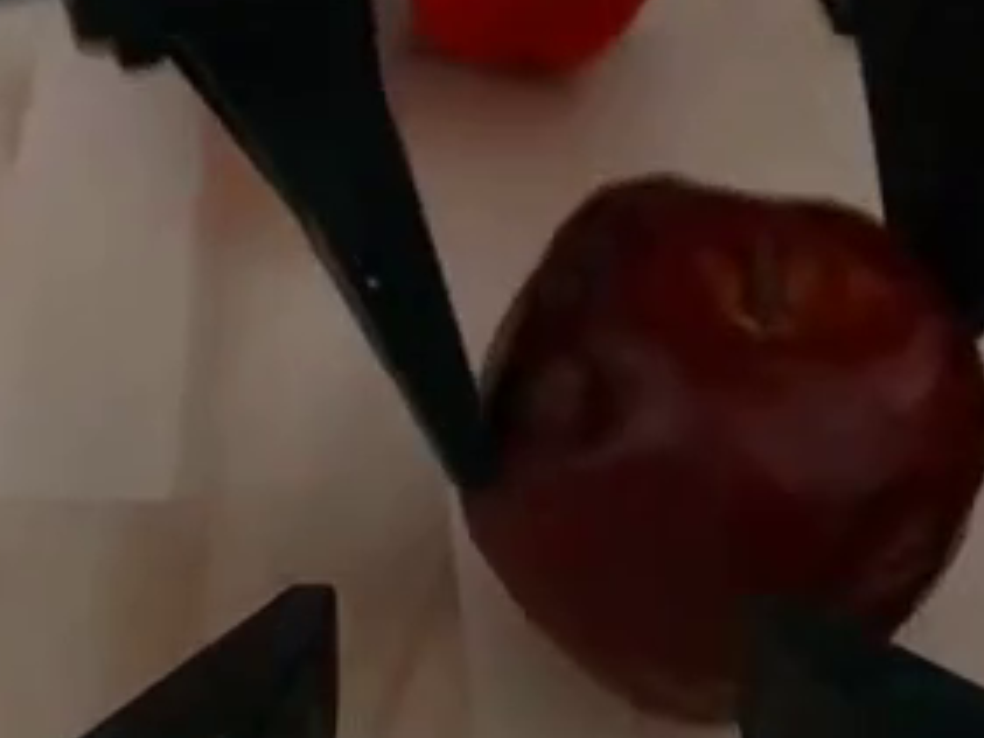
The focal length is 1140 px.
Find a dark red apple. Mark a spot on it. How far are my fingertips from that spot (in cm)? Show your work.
Where the fingertips would meet: at (555, 649), depth ≈ 11.0 cm
Dark red apple: at (733, 382), depth ≈ 13.8 cm
Ahead = object depth − fingertip depth = 13.8 − 11.0 = 2.8 cm
Right of the fingertips ≈ 2.4 cm
Down from the fingertips ≈ -2.7 cm
Straight-line distance = √(ahead² + right² + down²) = √(2.8² + 2.4² + (-2.7)²) = 4.6 cm
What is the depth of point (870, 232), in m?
0.155
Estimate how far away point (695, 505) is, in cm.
13.8
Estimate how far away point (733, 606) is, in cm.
14.1
